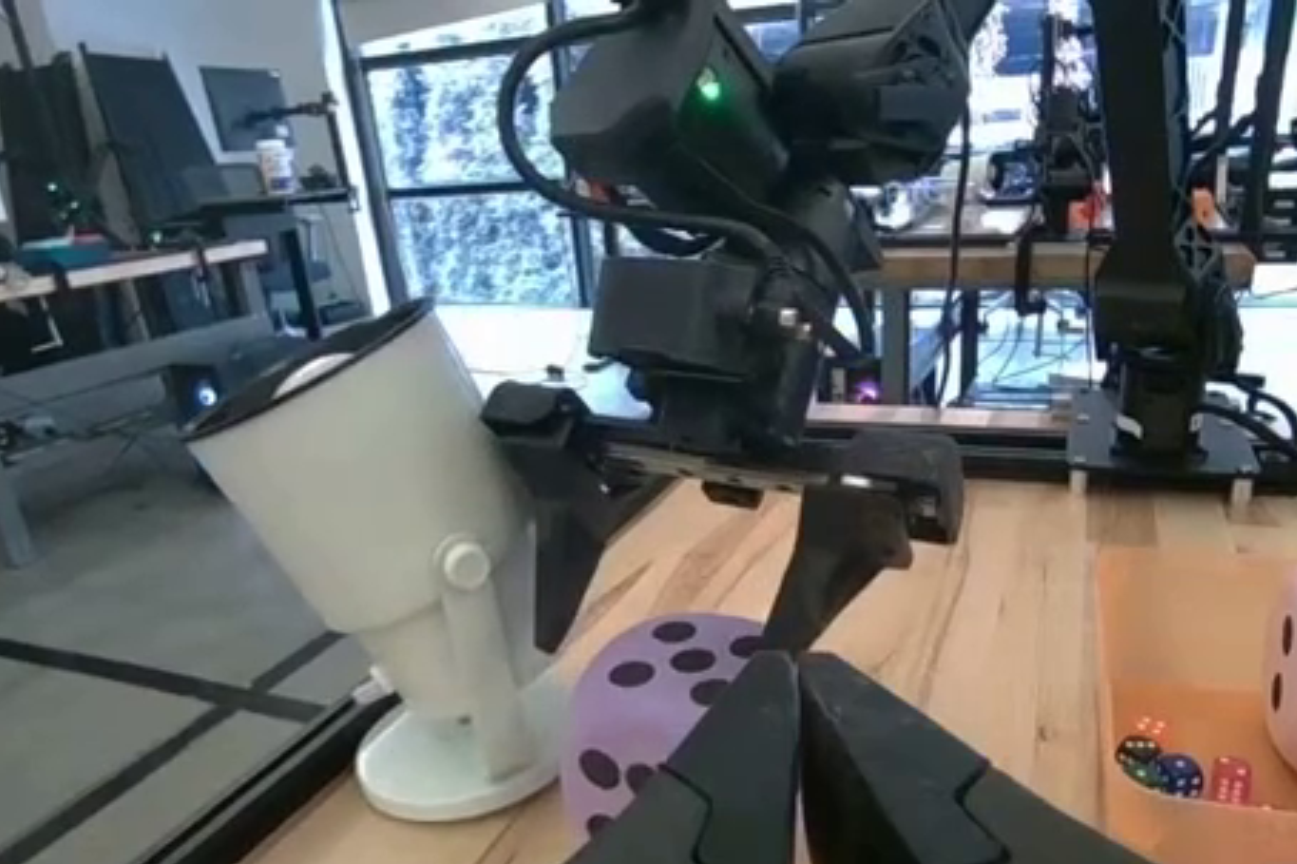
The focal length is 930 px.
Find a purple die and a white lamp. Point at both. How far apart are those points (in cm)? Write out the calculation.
Purple die: at (665, 668), depth ~ 33.8 cm
White lamp: at (349, 451), depth ~ 32.3 cm
Offset in the image plane ~ 13.5 cm
Depth offset = 33.8 - 32.3 = 1.5 cm
Total distance = sqrt(offset in the image plane**2 + depth offset**2) = sqrt(13.5**2 + 1.5**2) = 13.6 cm
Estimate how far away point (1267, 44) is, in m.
1.738
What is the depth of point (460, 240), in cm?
521.0
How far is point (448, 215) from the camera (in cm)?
516.4
